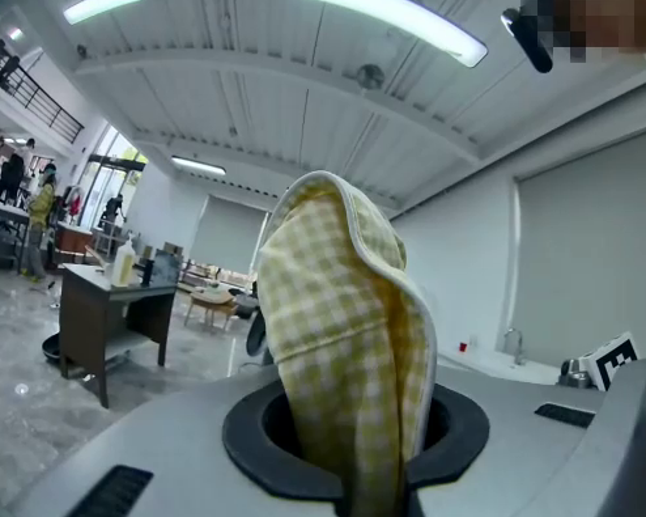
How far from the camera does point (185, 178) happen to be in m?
3.847

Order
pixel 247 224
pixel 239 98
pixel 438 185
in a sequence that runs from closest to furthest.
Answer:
pixel 239 98
pixel 438 185
pixel 247 224

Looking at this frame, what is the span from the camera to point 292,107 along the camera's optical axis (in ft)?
6.493

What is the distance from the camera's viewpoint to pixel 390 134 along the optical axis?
6.492ft

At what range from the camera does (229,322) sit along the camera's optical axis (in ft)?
10.371

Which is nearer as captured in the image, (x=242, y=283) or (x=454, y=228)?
(x=454, y=228)

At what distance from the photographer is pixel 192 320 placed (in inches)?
105.42

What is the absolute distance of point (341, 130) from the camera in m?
2.153

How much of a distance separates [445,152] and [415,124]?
733mm

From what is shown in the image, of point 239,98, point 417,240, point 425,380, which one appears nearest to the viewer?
point 425,380

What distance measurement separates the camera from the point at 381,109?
1.469m

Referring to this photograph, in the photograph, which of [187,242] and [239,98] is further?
[187,242]

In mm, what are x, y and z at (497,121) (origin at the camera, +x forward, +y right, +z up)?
(1220, 1612, 1324)

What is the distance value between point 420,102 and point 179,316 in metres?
4.033

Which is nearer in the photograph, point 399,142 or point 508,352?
point 508,352

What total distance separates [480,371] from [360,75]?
215.7 cm

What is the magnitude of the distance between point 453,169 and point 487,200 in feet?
2.187

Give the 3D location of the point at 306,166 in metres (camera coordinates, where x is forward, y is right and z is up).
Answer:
(3.217, -0.299, 1.563)

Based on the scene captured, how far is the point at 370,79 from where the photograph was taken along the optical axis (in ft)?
3.497

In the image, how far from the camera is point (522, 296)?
48.36 inches

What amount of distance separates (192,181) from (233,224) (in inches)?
56.97

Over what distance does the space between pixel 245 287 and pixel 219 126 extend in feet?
9.838

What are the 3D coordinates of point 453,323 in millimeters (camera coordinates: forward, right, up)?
(1782, 1366, -706)
